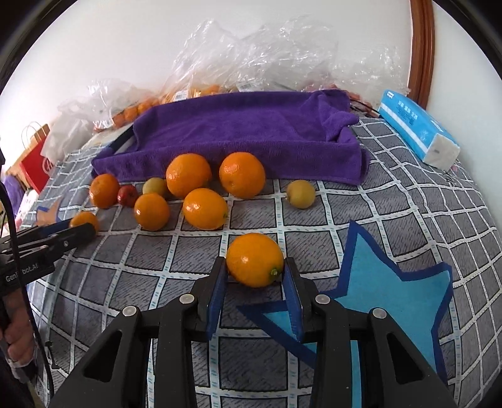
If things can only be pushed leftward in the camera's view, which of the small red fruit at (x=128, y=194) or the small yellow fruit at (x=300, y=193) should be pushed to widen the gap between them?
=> The small red fruit.
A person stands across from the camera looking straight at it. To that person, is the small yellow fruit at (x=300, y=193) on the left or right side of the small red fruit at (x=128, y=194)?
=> Left.
